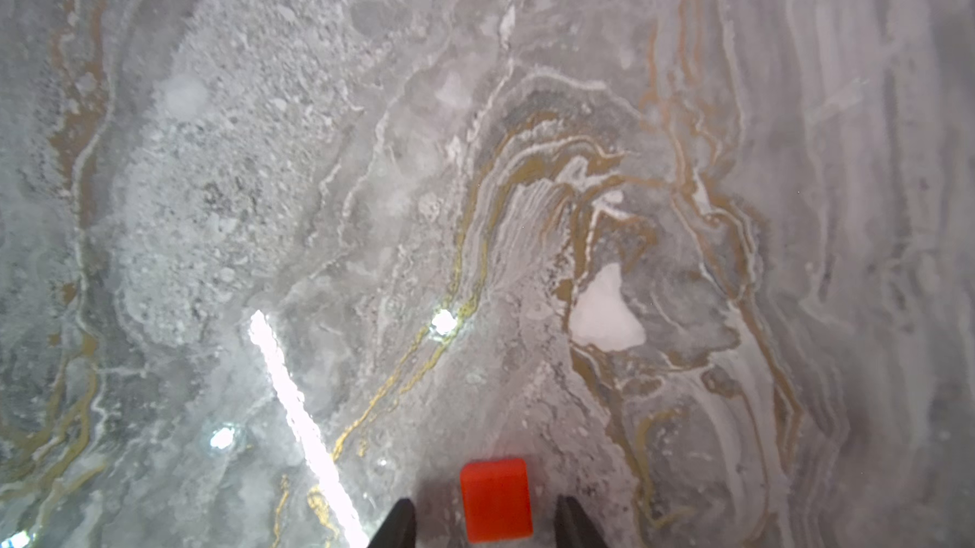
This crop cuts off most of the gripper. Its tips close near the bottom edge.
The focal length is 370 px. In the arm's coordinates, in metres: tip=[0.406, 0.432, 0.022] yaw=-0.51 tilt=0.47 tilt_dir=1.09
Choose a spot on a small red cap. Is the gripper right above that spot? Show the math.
Small red cap: pixel (496, 498)
Going straight down, the gripper lands at: (484, 520)
Gap right in the picture ≈ 0.003 m
Gap up in the picture ≈ 0.006 m
Picture right, in the arm's axes = (cos(yaw), sin(yaw)) = (cos(-0.51), sin(-0.51)) = (0.873, -0.488)
Picture up, in the arm's axes = (-sin(yaw), cos(yaw)) = (0.488, 0.873)
Move = gap right × picture right + gap up × picture up = 0.003 × (0.873, -0.488) + 0.006 × (0.488, 0.873) = (0.006, 0.004) m
Target = tip + move = (0.406, 0.432) + (0.006, 0.004) = (0.412, 0.436) m
Distance to move = √(0.006² + 0.004²) = 0.007 m
Lined up (within 0.02 m)? 0.007 < 0.02, so yes
